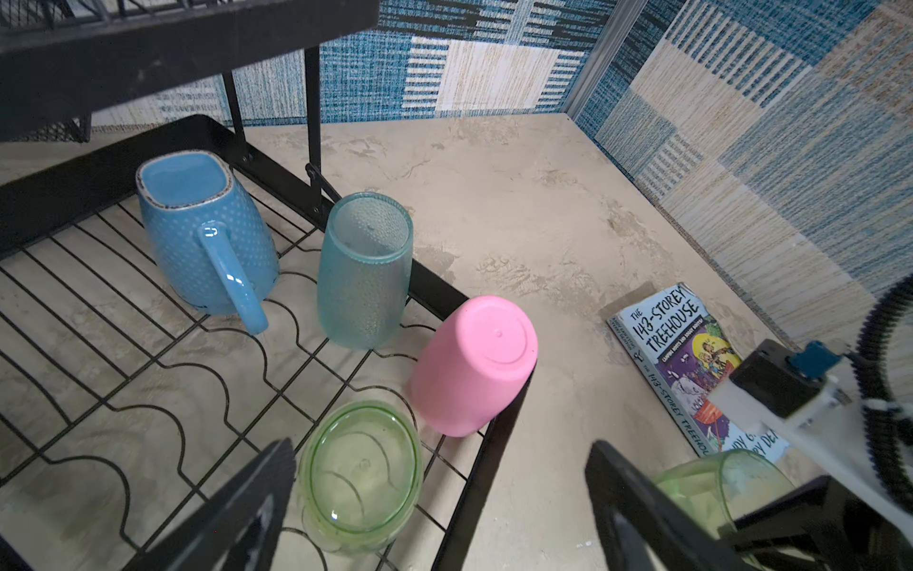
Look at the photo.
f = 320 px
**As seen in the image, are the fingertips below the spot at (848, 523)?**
No

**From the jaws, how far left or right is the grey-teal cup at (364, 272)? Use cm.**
Left by 5.0 centimeters

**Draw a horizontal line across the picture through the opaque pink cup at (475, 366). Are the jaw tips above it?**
No

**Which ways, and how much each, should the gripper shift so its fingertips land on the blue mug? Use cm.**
Left by 15.2 centimeters, then up by 2.0 centimeters, then forward by 13.3 centimeters

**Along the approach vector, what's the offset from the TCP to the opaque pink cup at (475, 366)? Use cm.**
9.0 centimeters

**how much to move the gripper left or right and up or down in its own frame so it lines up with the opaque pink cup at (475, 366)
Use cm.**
Right by 2.1 centimeters, then down by 4.7 centimeters

